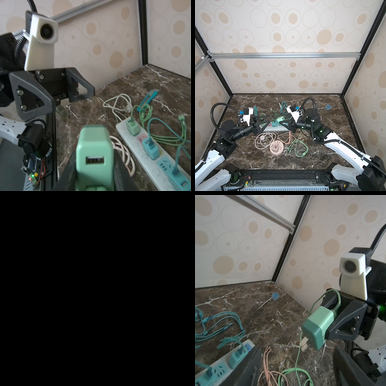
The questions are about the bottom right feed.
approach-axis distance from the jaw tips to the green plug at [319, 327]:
4 centimetres.
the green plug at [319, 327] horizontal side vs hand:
Right.
